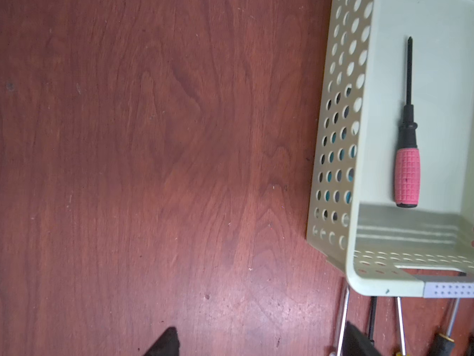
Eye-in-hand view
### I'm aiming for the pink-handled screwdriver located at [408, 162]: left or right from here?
right

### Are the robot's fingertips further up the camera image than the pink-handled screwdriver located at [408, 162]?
no

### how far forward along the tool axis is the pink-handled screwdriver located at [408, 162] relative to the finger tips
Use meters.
0.161 meters

